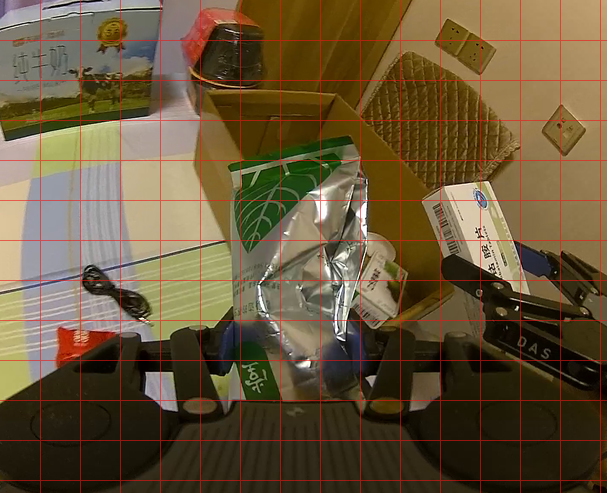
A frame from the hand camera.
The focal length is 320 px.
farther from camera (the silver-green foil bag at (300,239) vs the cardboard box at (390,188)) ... The cardboard box
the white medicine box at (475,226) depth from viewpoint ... 205 mm
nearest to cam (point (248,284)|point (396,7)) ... Point (248,284)
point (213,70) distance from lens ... 440 mm
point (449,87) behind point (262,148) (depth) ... 209 mm
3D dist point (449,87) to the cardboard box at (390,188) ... 488 mm
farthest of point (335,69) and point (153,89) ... Point (335,69)
